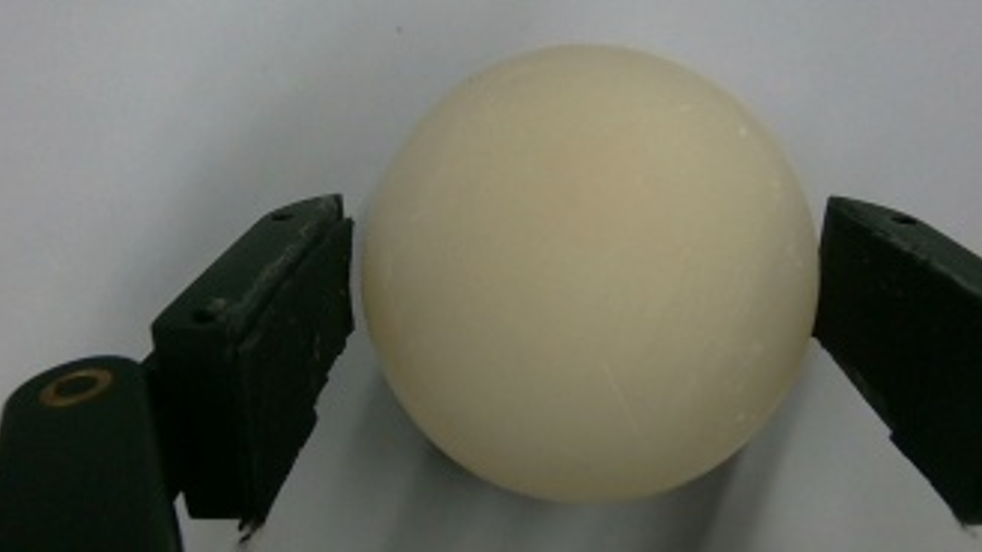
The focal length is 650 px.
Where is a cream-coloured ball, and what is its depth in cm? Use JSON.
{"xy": [592, 267], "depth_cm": 7.3}
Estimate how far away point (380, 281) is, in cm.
7.7
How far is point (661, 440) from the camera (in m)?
0.076
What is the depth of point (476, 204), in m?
0.076
